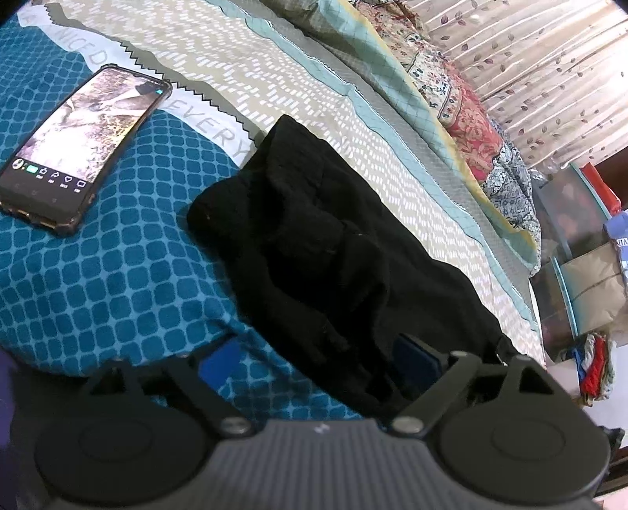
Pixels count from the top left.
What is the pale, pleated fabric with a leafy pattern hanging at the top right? A curtain
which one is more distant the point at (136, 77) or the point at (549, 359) Farther: the point at (549, 359)
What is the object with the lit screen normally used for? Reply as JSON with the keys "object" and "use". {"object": "phone", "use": "making calls, sending messages and using apps"}
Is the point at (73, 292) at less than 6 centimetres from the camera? No
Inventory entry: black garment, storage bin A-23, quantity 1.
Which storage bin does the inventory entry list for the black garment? The black garment is listed in storage bin A-23.
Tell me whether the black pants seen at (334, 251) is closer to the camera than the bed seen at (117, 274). No
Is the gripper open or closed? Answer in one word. Open
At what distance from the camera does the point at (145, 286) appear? About 12.1 centimetres.
